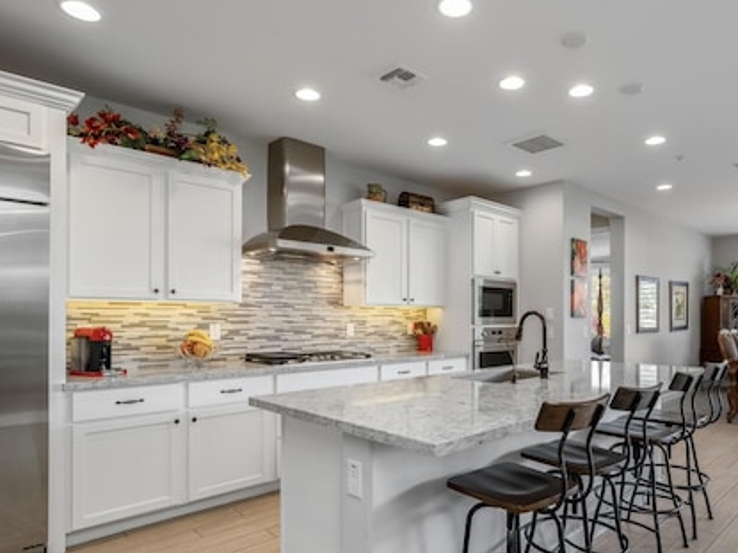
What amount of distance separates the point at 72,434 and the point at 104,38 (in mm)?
2083

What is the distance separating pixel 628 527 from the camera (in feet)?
9.76

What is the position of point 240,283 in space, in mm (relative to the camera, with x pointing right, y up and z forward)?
(-922, -65, 4245)

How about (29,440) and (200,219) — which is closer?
(29,440)

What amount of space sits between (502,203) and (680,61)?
10.3ft

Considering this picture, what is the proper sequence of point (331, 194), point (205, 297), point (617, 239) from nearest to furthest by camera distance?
point (205, 297), point (331, 194), point (617, 239)

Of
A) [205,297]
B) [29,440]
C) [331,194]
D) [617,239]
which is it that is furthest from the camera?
[617,239]

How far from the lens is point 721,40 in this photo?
271cm

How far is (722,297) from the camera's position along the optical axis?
803cm

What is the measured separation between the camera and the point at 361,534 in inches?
75.0

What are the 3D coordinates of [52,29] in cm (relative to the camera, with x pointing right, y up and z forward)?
(-154, 121, 307)

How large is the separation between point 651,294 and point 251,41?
240 inches

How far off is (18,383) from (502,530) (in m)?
2.49

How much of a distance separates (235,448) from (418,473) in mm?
2014

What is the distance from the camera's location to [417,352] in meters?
5.42

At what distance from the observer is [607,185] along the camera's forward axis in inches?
222

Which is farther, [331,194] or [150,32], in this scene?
[331,194]

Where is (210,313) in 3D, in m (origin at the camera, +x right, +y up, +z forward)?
(-1.15, -0.29, 4.27)

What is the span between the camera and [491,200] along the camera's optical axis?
618 cm

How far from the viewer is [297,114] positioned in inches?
159

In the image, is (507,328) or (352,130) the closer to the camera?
(352,130)

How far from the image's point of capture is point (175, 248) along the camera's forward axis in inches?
151

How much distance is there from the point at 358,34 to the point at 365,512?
230cm
